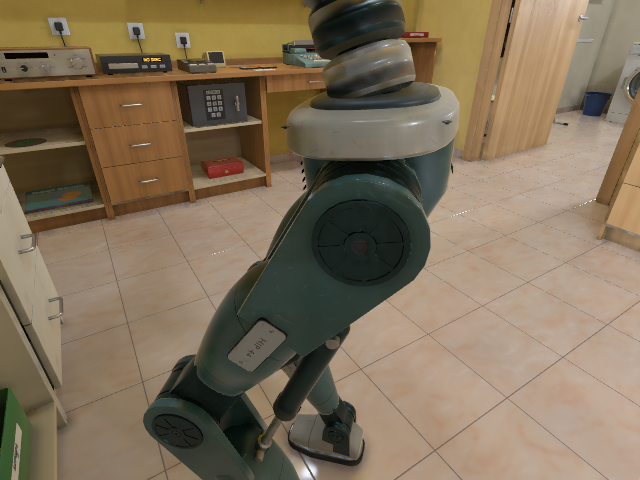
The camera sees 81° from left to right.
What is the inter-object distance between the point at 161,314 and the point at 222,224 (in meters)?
0.762

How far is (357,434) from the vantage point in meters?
0.927

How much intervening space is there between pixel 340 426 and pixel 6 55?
6.673 feet

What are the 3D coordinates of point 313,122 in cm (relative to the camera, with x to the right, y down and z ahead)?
(-0.6, -10.5, 33.4)

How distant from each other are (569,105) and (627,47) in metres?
0.824

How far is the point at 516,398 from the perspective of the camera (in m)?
1.099

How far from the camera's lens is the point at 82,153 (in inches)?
90.29

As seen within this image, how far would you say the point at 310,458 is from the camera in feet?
3.094

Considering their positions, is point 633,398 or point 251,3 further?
point 251,3

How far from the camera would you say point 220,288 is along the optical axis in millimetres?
1566

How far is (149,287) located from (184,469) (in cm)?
83.9

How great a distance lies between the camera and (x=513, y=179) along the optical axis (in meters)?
2.736

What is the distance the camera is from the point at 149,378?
45.64 inches

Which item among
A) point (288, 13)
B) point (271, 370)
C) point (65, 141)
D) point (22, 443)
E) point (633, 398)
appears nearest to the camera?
point (271, 370)

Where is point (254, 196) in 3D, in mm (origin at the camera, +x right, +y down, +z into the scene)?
(-427, -284, 2441)

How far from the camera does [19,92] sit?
2.024 metres

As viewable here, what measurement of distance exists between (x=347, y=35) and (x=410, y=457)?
0.970 m

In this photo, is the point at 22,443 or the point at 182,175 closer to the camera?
the point at 22,443

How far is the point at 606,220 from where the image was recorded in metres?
1.885

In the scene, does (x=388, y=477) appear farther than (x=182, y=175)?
No

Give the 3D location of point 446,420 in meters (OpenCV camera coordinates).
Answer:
(0.350, 0.500, 1.036)

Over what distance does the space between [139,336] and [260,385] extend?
0.500 meters

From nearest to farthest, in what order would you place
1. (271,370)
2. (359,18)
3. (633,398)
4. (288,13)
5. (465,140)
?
(359,18), (271,370), (633,398), (288,13), (465,140)
